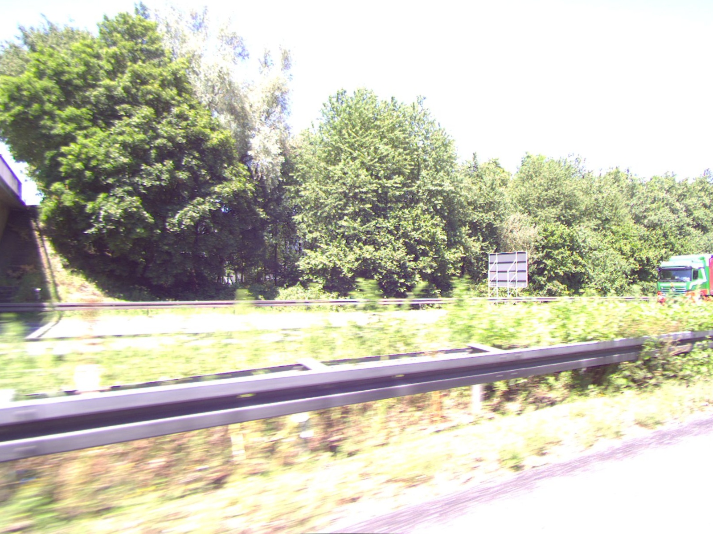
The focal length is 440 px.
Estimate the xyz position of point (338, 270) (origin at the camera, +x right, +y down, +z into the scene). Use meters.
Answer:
(-1.37, 0.24, 32.05)

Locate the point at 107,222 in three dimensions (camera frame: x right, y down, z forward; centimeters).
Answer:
(-1314, -223, 2294)

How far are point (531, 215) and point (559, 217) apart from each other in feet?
12.2

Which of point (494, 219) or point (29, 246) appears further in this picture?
point (494, 219)

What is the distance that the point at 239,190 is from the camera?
2861 centimetres

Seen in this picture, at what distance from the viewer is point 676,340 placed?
6.53m

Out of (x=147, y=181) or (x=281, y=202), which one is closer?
(x=147, y=181)

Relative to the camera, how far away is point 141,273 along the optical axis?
95.8 feet

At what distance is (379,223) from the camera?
3370 cm

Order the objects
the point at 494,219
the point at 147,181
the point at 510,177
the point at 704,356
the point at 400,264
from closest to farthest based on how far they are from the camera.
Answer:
the point at 704,356 → the point at 147,181 → the point at 400,264 → the point at 494,219 → the point at 510,177

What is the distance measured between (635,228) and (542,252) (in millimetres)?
17283

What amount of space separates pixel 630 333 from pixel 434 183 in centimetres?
3312

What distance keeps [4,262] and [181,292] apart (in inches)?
370

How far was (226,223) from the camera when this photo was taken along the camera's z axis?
92.4 feet

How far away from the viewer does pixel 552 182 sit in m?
47.4

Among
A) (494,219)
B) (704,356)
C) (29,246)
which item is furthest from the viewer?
(494,219)

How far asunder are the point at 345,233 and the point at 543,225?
2100 centimetres

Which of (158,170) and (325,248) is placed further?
(325,248)

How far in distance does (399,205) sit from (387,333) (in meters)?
33.5

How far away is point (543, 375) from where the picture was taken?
5.91 m

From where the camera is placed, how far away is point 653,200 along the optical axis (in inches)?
2273

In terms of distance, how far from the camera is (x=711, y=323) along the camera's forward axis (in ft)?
23.0

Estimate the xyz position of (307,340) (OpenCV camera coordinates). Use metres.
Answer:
(-0.51, 0.73, 4.53)
